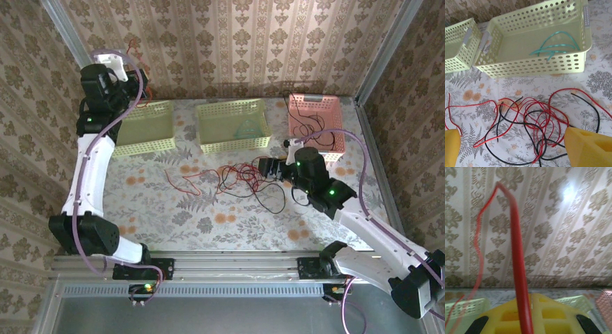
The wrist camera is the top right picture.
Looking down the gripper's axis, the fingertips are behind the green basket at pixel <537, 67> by 248 millimeters.
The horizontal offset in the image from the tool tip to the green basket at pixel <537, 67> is 67 millimeters to the right.
